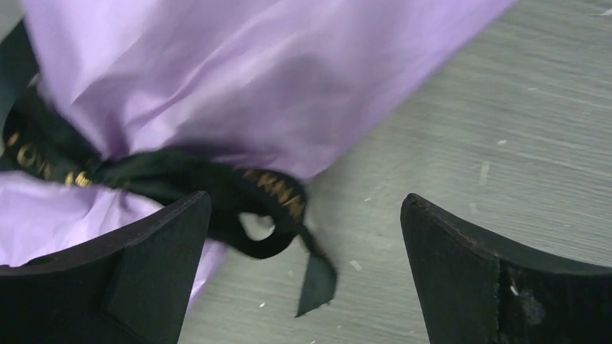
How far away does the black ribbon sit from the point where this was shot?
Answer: I'd estimate 16.8 centimeters.
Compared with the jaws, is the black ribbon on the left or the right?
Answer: Left, as far as I can tell.
